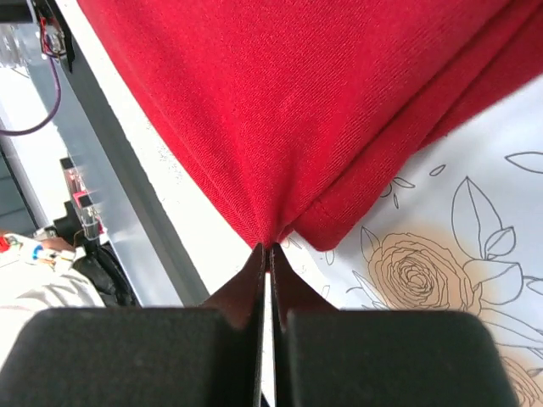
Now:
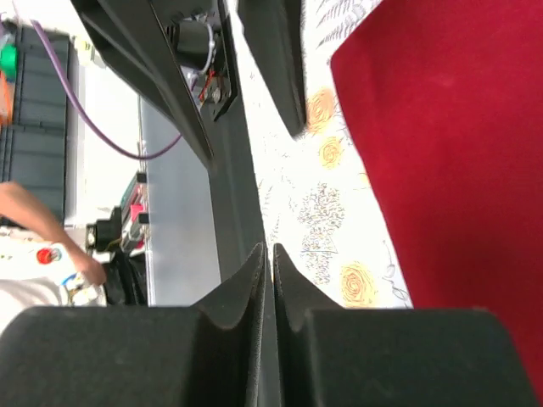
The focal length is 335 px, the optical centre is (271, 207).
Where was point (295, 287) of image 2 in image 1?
on the gripper
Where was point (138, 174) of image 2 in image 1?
[62, 160]
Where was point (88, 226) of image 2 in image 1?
[47, 229]
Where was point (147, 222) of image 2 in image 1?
[90, 204]
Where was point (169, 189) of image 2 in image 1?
[85, 162]
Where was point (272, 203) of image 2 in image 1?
[130, 128]
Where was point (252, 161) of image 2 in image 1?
[104, 96]
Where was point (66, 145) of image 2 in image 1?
[8, 163]
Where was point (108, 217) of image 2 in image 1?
[64, 215]
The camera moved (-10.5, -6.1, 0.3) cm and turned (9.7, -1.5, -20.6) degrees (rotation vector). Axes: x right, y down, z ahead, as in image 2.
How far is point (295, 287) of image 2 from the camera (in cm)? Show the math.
Same point in image 1: it moves with the camera, so can't triangulate
Depth ≈ 9.3 cm
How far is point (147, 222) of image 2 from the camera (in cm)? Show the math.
Same point in image 1: (90, 204)
Lens distortion: small
Without the rotation = (90, 204) rotated by (-9.7, 1.5, 20.6) degrees = (104, 198)
Disparity in x = 104 − 147 = -43 px
Pixels from centre = 104 − 271 = -167 px
Depth = (focal length × move right − pixels from centre × move ahead) / disparity = (335 × (-10.5) − (-167) × 0.3) / (-43) = (-3517.5 − (-50.1)) / (-43) = -3467.4 / (-43) = 80.6 cm
